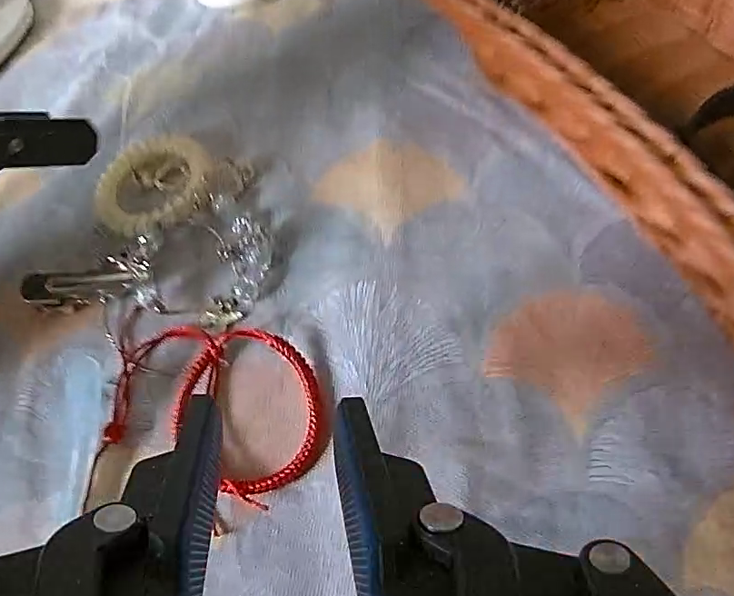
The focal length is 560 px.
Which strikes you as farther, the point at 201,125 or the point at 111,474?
the point at 201,125

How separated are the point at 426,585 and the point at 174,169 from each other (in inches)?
8.11

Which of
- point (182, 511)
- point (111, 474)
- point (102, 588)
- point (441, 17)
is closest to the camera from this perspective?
point (102, 588)

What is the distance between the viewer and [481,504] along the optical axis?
0.493ft

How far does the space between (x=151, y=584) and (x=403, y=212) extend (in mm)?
163

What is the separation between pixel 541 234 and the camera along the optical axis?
0.20 metres

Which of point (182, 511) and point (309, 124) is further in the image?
point (309, 124)

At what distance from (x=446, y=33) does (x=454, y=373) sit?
0.18 m

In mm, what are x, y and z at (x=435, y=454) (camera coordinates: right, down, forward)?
(21, 46, 159)

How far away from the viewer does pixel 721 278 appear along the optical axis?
14.9cm

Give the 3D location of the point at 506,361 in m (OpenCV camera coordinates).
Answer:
(0.044, 0.020, 0.173)

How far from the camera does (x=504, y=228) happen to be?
0.655 ft

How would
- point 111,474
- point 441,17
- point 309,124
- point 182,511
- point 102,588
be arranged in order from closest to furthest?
1. point 102,588
2. point 182,511
3. point 111,474
4. point 309,124
5. point 441,17

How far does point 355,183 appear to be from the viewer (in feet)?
0.71

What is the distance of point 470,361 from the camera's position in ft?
0.57

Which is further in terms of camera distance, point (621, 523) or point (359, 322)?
point (359, 322)

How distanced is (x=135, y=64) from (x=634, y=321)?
281mm

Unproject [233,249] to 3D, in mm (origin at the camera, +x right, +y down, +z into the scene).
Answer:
(-50, -18, 205)

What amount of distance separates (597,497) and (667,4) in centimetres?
26.1

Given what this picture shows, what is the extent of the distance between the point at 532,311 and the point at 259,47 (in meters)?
0.20

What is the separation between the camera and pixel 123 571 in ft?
0.22

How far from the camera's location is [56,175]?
0.24 meters

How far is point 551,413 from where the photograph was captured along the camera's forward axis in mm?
163
